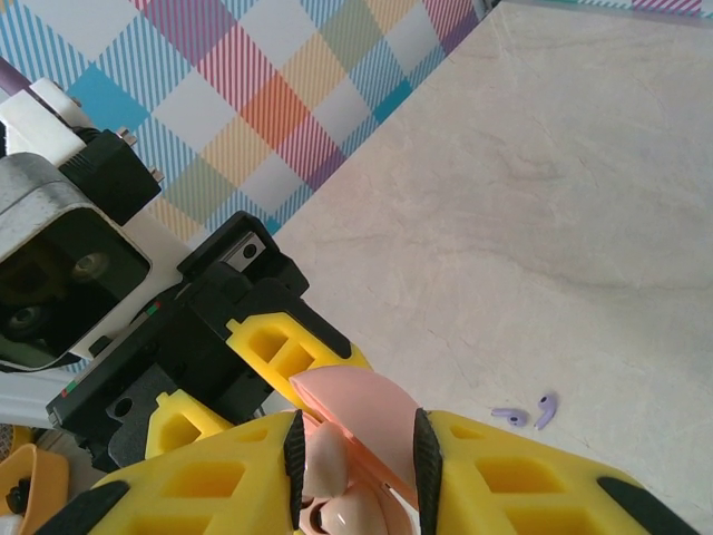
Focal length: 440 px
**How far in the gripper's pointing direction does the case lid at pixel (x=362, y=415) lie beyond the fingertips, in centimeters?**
0.7

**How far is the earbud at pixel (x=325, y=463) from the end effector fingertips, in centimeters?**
1.4

